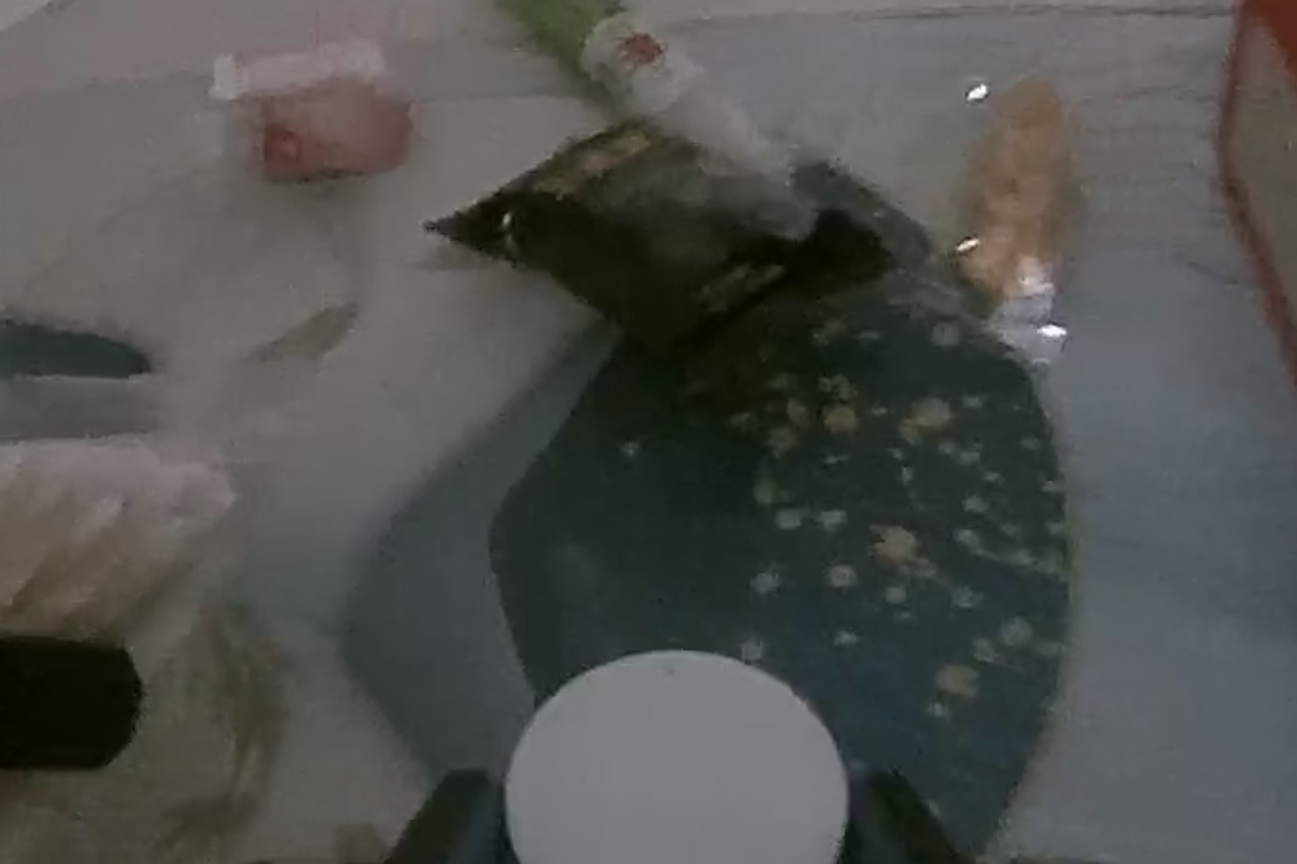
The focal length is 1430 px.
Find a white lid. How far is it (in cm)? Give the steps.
Location: (678, 795)
Edges: (507, 809), (845, 809)
Apparent size = 845 - 507 = 338 px
Real size ≈ 3.3 cm
Depth = focal length * real size / apparent size = 1430 * 3.3 / 338 = 14.0 cm
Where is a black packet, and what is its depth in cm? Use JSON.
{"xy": [659, 237], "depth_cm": 25.3}
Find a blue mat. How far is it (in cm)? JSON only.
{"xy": [813, 507], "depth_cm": 25.1}
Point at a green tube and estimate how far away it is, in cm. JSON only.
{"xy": [610, 25], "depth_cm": 31.7}
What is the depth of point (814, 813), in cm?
13.5
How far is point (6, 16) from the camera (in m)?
0.390
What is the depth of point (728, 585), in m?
0.243
